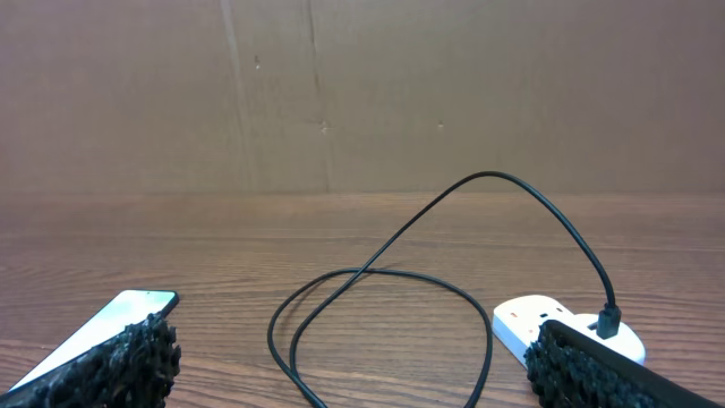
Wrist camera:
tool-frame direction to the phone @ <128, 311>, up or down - down
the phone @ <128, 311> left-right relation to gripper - left
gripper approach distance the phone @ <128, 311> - 9 in
